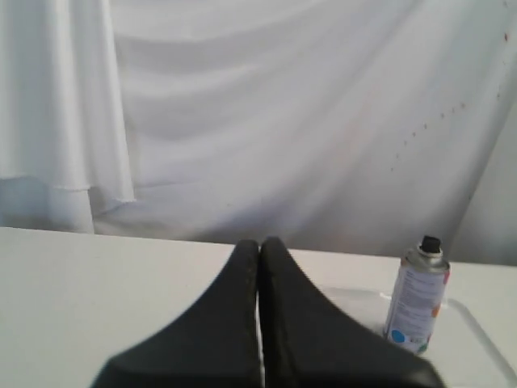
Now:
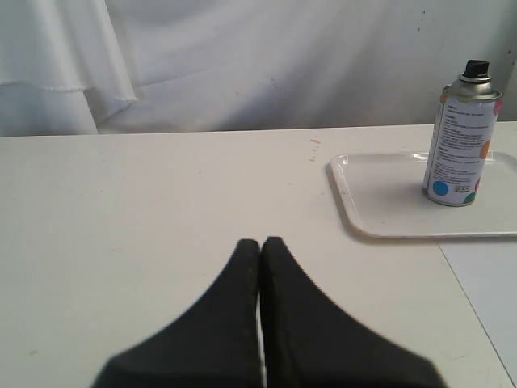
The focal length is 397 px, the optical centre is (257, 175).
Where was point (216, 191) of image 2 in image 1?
hidden
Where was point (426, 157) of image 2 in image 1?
[389, 297]
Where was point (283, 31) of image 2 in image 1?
[274, 159]
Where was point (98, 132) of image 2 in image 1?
[95, 228]
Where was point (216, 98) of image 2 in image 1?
[208, 206]
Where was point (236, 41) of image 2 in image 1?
[232, 161]
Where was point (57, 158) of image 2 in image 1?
[55, 259]
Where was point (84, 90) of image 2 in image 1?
[88, 190]
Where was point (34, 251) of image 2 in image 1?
[27, 367]
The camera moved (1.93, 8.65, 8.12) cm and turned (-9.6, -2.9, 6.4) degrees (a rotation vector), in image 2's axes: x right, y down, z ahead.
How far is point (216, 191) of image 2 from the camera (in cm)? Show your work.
Same point in image 1: hidden, so can't triangulate
Depth by eye ≈ 52.6 cm
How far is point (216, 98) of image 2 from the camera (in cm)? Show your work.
Same point in image 1: (208, 206)
Lens distortion: small
Without the rotation = (208, 206) rotated by (9.6, 2.9, -6.4) degrees = (228, 144)
Disparity in y = 144 - 98 = 46 px
Pixels from centre = 144 - 175 = -31 px
Depth = (focal length × move down - pixels from centre × move ahead) / disparity = (397 × 8.65 - (-31) × 8.12) / 46 = (3434.05 - (-251.72)) / 46 = 3685.77 / 46 = 80.1 cm
